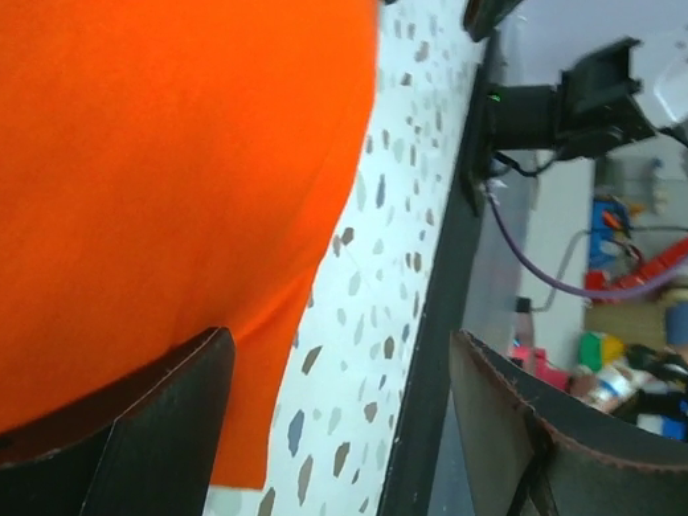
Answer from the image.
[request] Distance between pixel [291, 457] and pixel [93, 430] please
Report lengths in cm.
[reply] Close to 14.9 centimeters.
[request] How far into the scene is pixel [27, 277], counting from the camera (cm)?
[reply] Maybe 9.2 centimeters.
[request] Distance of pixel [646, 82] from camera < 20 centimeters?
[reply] No
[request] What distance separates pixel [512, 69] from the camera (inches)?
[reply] Roughly 27.5 inches from the viewpoint.
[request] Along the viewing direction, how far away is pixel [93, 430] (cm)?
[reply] Roughly 7.7 centimeters.
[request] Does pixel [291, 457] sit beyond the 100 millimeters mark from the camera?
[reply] Yes
